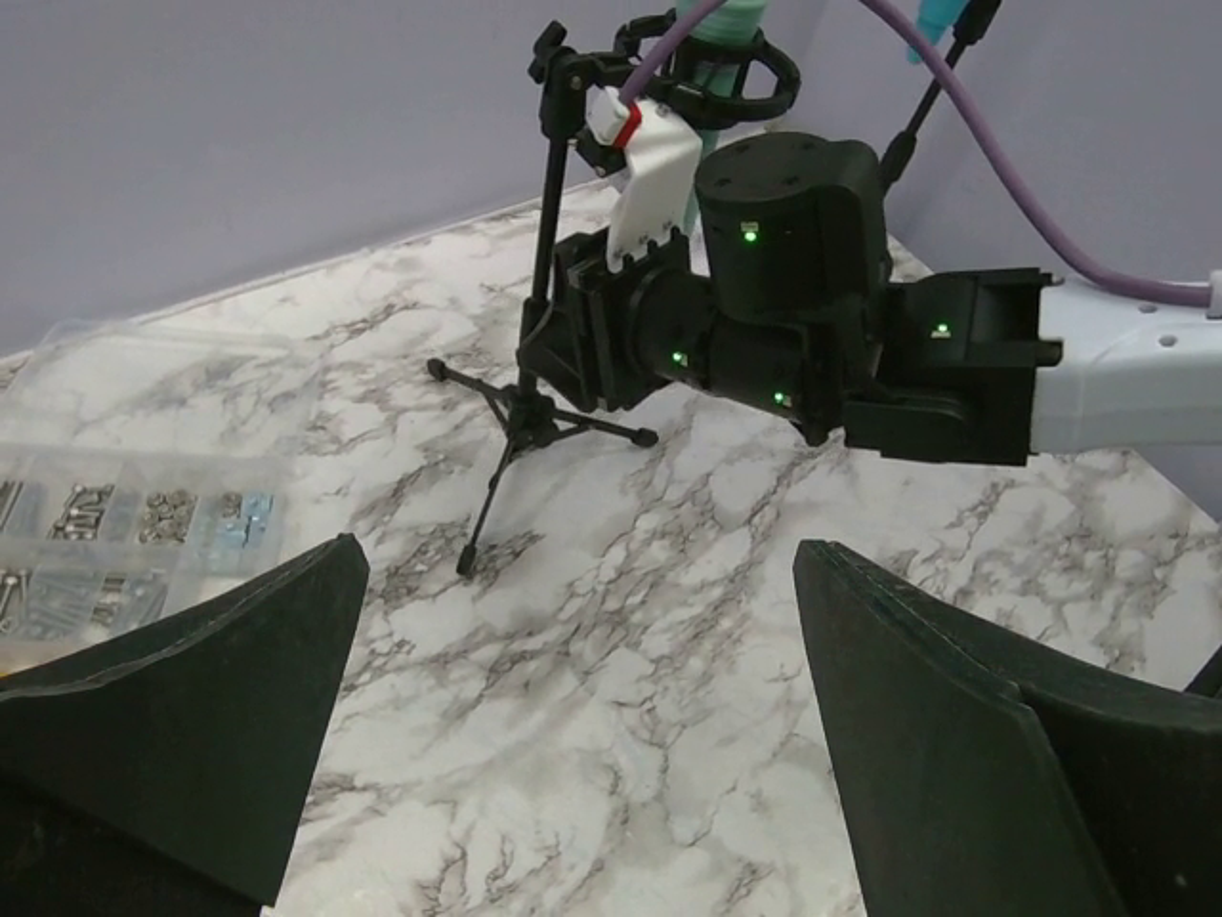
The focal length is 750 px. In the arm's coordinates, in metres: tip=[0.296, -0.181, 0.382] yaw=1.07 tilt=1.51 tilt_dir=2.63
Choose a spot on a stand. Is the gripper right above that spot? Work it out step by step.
Stand: at (527, 415)
Where the gripper would land: (499, 858)
Error right in the picture ≈ -0.008 m (measured parallel to the ground, though from here the point appears right of the landing spot)
Error up in the picture ≈ 0.277 m
Picture right, in the arm's axes = (cos(yaw), sin(yaw)) = (cos(1.07), sin(1.07)) = (0.480, 0.877)
Picture up, in the arm's axes = (-sin(yaw), cos(yaw)) = (-0.877, 0.480)
Move = error right · picture right + error up · picture up = -0.008 · (0.480, 0.877) + 0.277 · (-0.877, 0.480) = (-0.247, 0.126) m
New position = tip + move = (0.296, -0.181) + (-0.247, 0.126) = (0.049, -0.055) m
Length of the move = √((-0.247)² + 0.126²) = 0.277 m
Lined up (within 0.02 m)? 0.277 ≥ 0.02, so no
